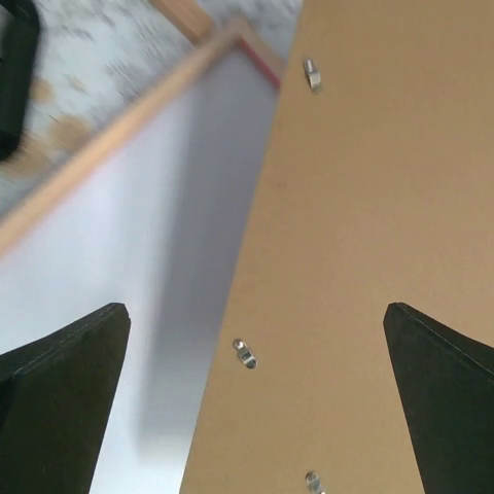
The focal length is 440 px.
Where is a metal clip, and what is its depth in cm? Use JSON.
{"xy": [243, 352], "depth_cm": 29.6}
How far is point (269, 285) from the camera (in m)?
0.296
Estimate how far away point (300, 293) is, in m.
0.300
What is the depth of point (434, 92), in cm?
31.6
